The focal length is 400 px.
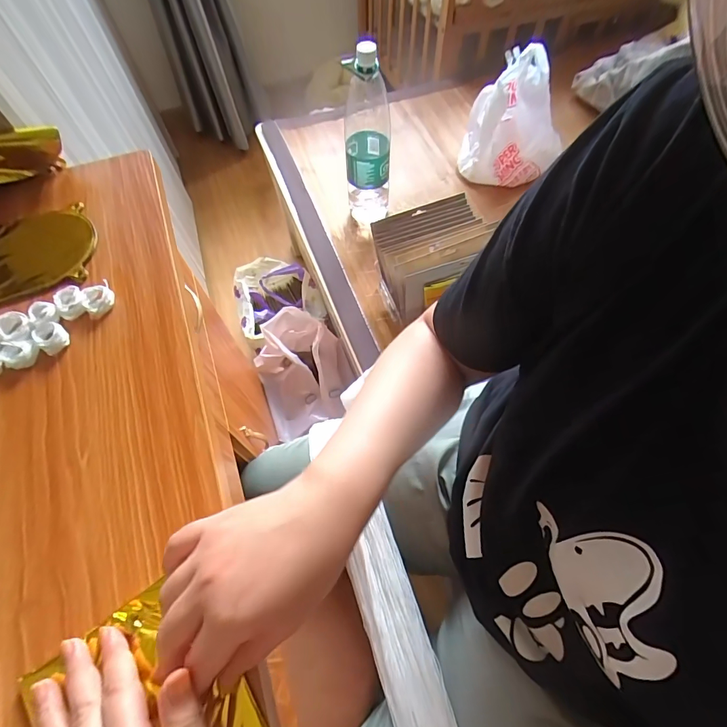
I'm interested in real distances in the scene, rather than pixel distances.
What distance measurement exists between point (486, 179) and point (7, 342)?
0.927 meters

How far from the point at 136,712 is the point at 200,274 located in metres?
1.210

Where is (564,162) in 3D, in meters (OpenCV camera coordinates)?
(0.125, -0.124, 0.250)

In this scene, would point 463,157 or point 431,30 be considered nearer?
point 463,157

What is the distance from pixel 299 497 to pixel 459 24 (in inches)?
48.17

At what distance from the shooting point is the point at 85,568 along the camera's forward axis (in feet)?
0.966

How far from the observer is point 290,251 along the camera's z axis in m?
1.406

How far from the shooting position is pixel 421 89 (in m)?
1.074

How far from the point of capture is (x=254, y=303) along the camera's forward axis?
104.0 cm

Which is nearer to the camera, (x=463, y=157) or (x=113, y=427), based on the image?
(x=113, y=427)

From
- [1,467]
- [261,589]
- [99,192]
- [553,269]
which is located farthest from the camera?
[99,192]

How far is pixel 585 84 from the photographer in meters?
0.985

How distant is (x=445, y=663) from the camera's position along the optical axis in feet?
1.434

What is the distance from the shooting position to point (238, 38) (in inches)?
54.64

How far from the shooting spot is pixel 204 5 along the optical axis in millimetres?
1319

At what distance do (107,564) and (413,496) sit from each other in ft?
1.075

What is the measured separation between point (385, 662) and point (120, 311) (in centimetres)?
46.4

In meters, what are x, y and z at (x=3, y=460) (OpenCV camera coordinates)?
(-0.295, 0.079, 0.333)

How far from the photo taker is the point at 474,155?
2.917 feet

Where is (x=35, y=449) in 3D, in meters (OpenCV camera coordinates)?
(-0.271, 0.071, 0.336)

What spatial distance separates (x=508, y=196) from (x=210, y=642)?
0.980 metres

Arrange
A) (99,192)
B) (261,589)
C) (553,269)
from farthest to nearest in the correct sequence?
(99,192), (553,269), (261,589)

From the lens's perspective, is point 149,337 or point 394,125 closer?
point 149,337
